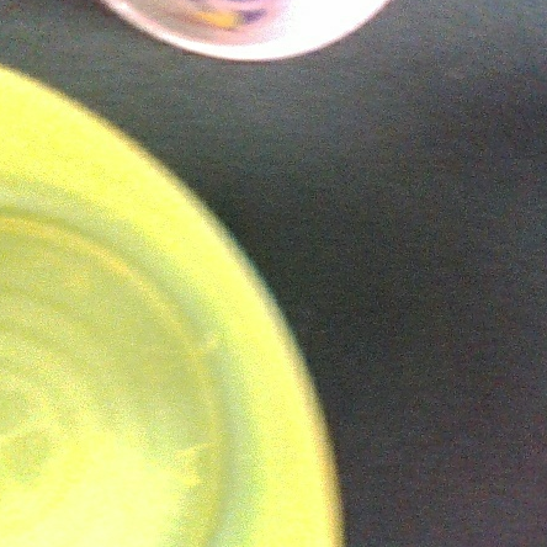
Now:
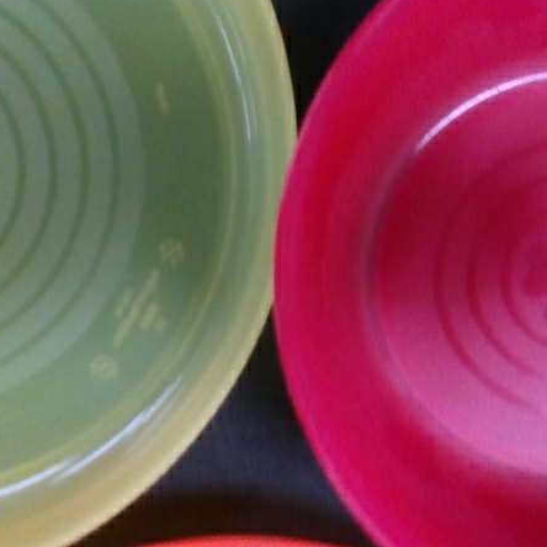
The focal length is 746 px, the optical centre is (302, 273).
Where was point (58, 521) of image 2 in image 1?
out of view
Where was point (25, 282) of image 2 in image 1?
out of view
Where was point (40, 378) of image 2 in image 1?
out of view
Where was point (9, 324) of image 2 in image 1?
out of view
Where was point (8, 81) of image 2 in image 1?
out of view
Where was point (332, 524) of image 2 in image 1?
out of view
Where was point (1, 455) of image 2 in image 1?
out of view
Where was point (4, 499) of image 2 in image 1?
out of view
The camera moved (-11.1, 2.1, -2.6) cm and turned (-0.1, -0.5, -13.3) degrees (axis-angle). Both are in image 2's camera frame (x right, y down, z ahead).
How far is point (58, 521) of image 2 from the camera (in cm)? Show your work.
Same point in image 1: out of view, so can't triangulate
Depth ~ 16.1 cm
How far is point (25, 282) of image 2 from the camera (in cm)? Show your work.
Same point in image 1: out of view, so can't triangulate
Depth ~ 17.1 cm
